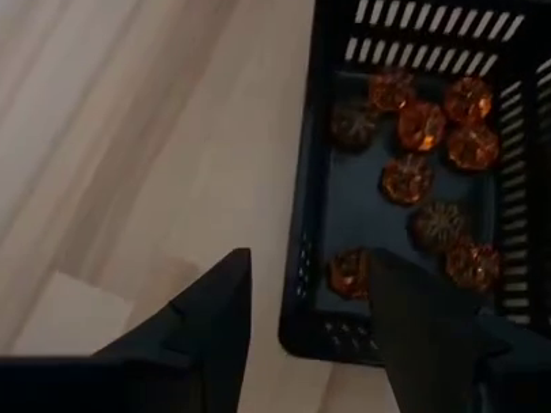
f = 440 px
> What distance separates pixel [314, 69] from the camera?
18.0 centimeters
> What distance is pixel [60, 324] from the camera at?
20.0 centimeters
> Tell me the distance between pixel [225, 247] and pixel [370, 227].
7.0 centimeters
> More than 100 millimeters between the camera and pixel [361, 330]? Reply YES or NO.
YES
